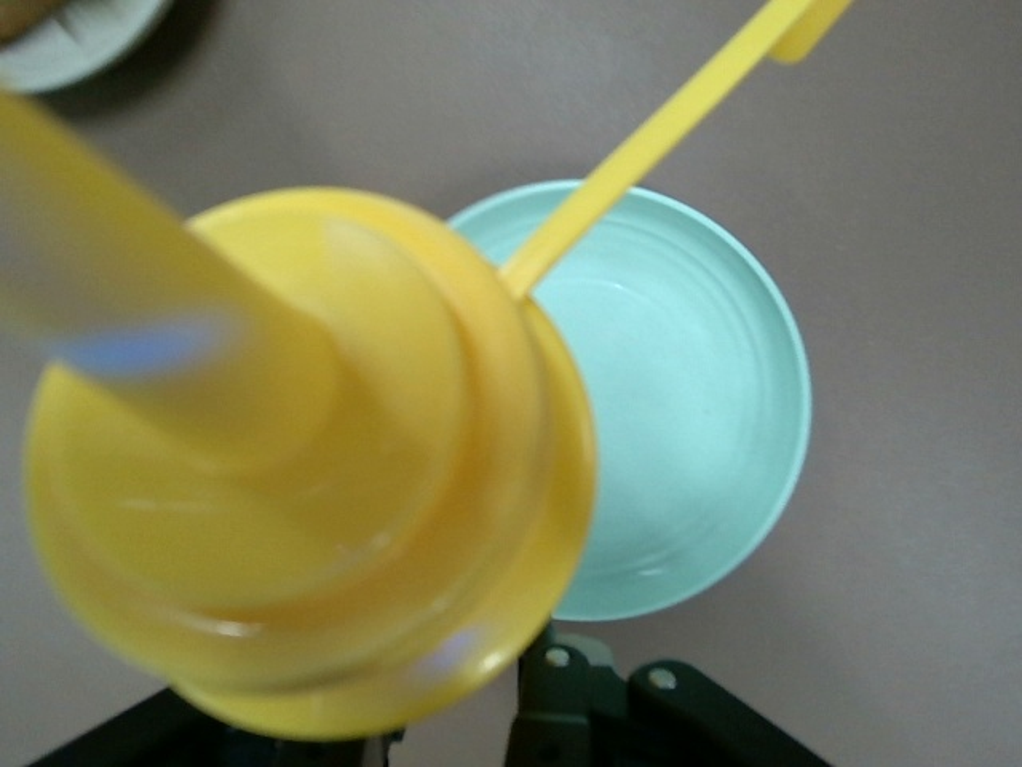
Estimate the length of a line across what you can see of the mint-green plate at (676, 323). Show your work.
Physical size ≈ 17.7 cm
Edge pixels: (663, 197), (689, 597)
Size in the image = √((689 − 663)² + (597 − 197)²) = 401 px
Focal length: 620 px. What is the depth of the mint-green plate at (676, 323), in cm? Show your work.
Depth = focal length × physical size / size in the image = 620 × 17.7 / 401 = 27.4 cm
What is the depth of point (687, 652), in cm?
31.7
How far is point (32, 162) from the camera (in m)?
0.047
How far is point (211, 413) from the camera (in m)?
0.058
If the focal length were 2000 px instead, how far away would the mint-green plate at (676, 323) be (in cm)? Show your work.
Depth = focal length × physical size / size in the image = 2000 × 17.7 / 401 = 88.3 cm
